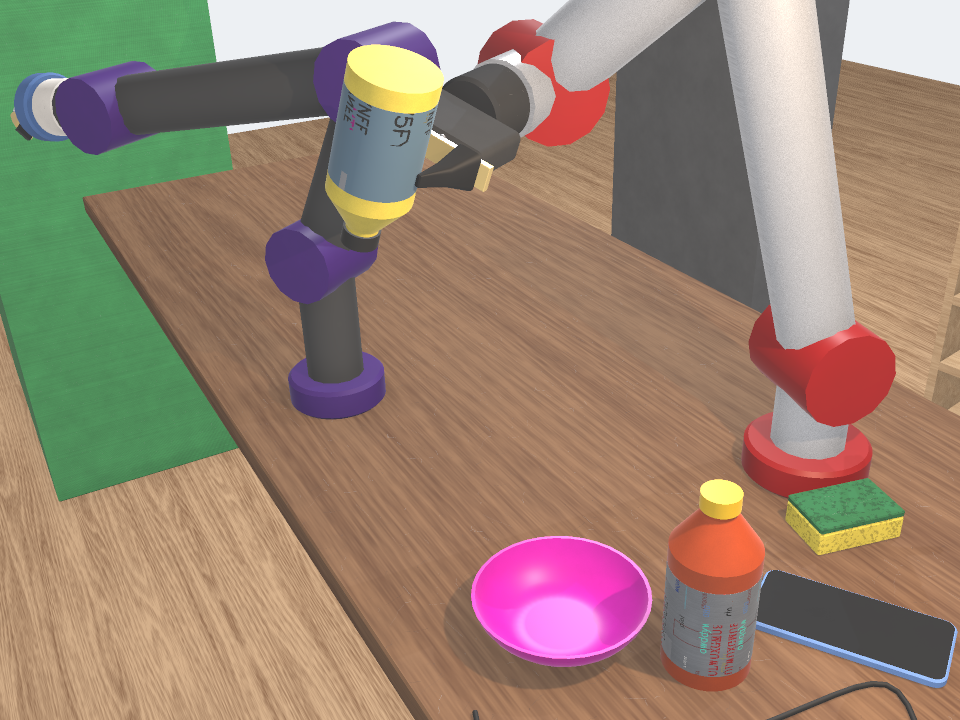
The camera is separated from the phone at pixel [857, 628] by 802 millimetres.
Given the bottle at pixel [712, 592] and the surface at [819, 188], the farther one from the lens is the surface at [819, 188].
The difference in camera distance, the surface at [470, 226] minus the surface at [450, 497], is 651 millimetres.
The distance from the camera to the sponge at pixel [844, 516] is 894 millimetres.
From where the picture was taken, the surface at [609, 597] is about 841 millimetres away.
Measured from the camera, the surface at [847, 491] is 926 millimetres away.
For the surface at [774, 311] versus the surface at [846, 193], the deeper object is the surface at [846, 193].
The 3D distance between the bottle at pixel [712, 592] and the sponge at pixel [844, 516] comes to 240 millimetres.
